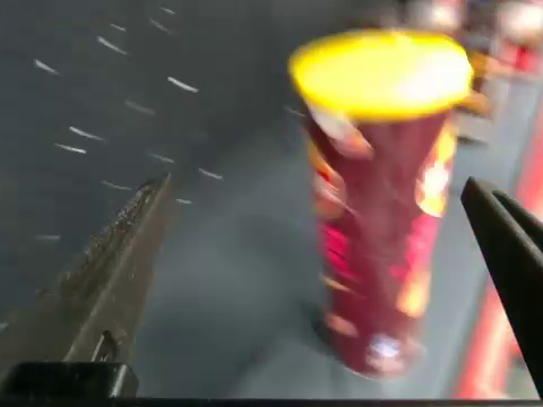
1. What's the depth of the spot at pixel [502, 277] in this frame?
From the viewpoint of this photo, the spot at pixel [502, 277] is 10.2 centimetres away.
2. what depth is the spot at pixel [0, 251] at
The distance between the lens and the spot at pixel [0, 251] is 25.0 centimetres.
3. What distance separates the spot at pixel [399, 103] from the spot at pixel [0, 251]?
The direct distance between the spot at pixel [399, 103] and the spot at pixel [0, 251] works out to 26.2 centimetres.
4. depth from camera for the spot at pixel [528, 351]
The depth of the spot at pixel [528, 351] is 8.8 centimetres.
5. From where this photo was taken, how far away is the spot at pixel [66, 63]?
The spot at pixel [66, 63] lies at roughly 24.3 centimetres from the camera.
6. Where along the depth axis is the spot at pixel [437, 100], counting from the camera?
Looking through the camera, the spot at pixel [437, 100] is about 15.9 centimetres away.
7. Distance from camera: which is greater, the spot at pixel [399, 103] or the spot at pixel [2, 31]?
Of the spot at pixel [399, 103] and the spot at pixel [2, 31], the one farther from the camera is the spot at pixel [2, 31].
